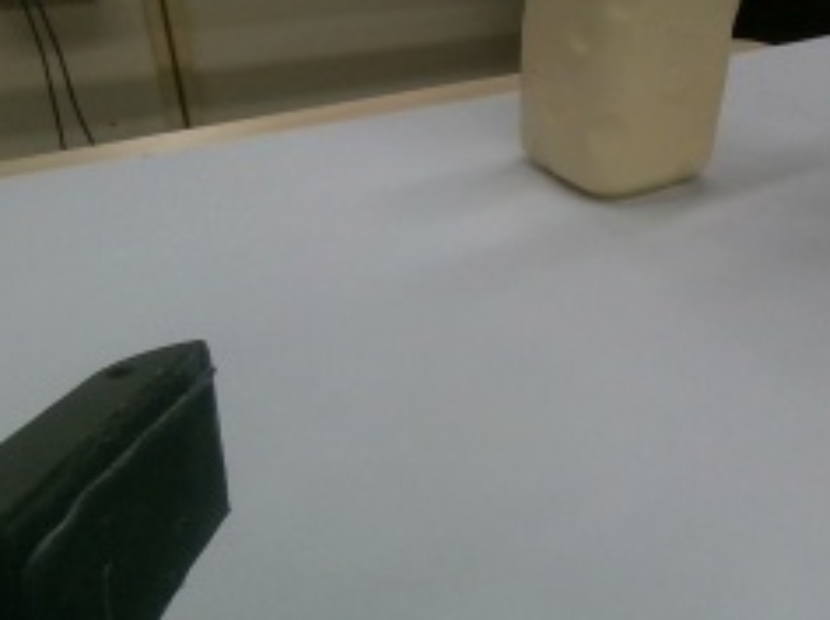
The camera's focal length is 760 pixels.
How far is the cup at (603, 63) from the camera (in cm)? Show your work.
Actual size: about 9.4 cm
Endpoints: (525, 60), (724, 69)
Apparent size = sqrt((724 - 525)^2 + (69 - 60)^2) = 199 px
Depth = focal length * actual size / apparent size = 760 * 9.4 / 199 = 35.9 cm
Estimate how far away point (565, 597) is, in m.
0.184
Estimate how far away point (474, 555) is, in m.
0.193
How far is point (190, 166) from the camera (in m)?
0.388
